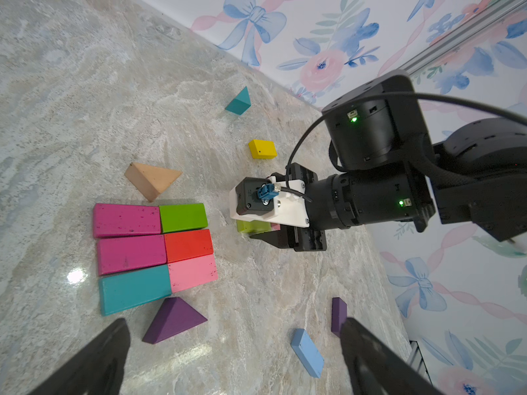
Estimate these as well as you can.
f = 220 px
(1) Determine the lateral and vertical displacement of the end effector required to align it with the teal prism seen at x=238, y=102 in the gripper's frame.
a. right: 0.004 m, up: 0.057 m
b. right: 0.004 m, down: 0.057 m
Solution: a
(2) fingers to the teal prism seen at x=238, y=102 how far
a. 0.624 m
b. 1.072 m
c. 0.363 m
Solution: c
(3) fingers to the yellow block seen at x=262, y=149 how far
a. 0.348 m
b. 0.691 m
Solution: a
